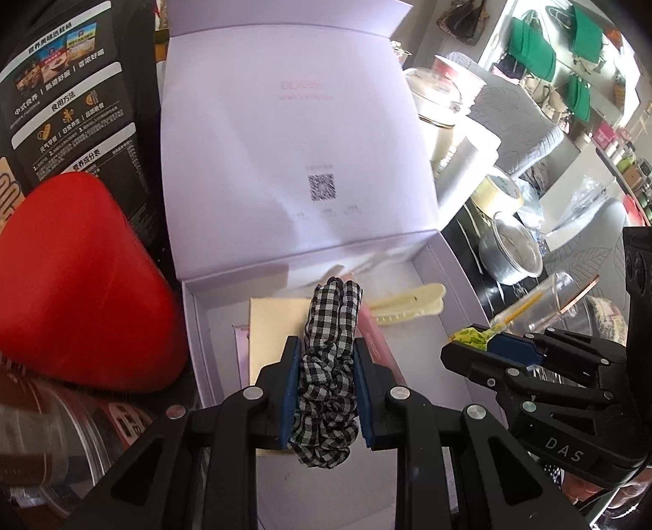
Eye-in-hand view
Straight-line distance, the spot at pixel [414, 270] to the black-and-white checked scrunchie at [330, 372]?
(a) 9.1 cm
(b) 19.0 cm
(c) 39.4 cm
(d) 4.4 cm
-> b
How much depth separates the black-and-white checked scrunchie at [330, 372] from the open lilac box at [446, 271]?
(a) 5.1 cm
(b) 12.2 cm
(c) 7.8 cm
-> b
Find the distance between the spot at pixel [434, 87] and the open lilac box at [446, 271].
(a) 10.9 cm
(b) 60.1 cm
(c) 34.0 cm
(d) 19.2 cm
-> d
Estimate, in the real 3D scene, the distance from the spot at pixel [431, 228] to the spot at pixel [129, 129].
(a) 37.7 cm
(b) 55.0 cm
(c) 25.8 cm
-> c
